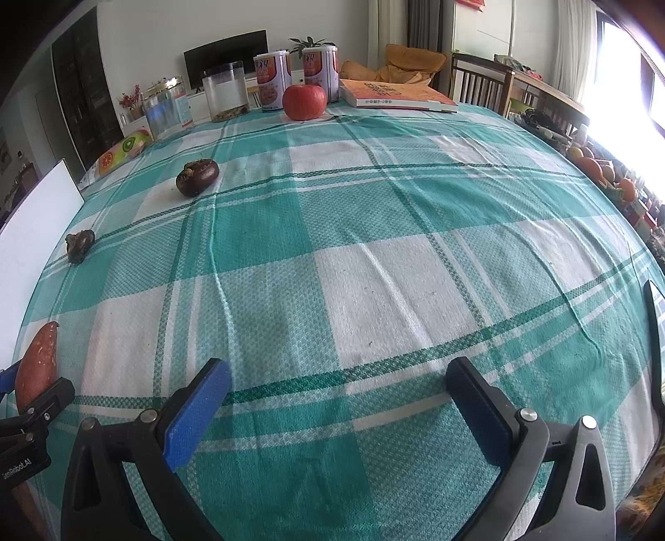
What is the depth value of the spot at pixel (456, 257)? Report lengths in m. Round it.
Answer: 0.15
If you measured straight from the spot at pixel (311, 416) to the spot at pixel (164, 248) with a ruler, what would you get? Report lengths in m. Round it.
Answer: 0.16
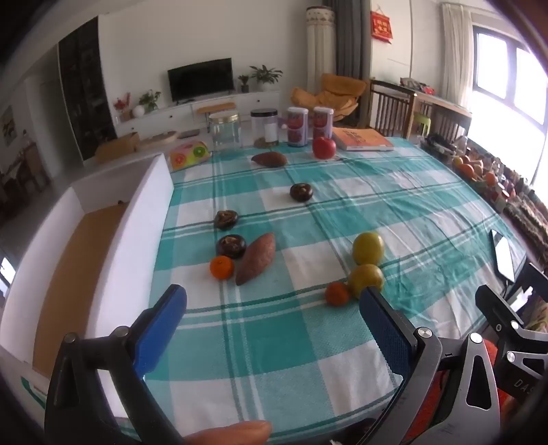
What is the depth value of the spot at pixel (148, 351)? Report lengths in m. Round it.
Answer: 0.06
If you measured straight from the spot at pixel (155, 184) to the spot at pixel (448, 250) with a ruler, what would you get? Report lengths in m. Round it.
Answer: 0.57
